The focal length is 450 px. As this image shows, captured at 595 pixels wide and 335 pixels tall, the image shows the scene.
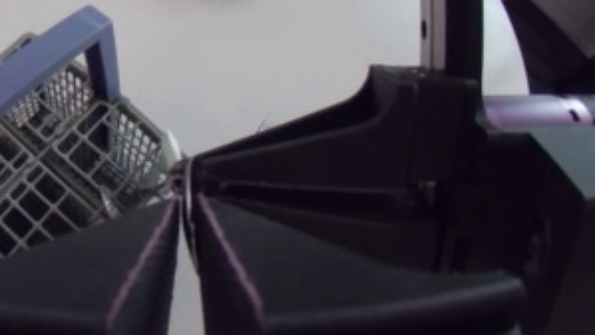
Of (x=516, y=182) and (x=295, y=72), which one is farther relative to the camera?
(x=295, y=72)

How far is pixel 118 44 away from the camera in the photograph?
1.350 ft

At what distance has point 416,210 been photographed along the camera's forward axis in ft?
0.48

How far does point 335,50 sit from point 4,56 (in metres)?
0.37

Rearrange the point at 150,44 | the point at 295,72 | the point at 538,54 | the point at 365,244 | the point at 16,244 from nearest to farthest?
1. the point at 365,244
2. the point at 16,244
3. the point at 150,44
4. the point at 295,72
5. the point at 538,54

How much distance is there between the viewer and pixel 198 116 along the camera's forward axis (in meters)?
0.42

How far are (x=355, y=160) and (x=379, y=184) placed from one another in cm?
1.0

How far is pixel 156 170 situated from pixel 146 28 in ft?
0.76

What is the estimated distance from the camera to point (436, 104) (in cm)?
12.7

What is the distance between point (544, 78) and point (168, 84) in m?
1.99

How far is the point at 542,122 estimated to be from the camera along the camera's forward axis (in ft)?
0.42

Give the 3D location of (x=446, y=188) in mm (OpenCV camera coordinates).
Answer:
(48, 8, 138)

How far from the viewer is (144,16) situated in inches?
17.13

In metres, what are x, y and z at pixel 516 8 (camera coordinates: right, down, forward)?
(1.149, -0.721, 2.002)

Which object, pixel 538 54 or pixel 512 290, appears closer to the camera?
pixel 512 290

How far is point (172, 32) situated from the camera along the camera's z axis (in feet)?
1.45

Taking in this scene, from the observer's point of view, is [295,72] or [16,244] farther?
[295,72]

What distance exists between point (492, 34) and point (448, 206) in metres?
0.63

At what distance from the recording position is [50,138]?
0.24 m

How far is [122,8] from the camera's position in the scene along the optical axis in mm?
428

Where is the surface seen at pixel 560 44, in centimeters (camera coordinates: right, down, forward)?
(144.3, -55.8, 206.6)

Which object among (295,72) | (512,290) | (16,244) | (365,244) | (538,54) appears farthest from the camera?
(538,54)
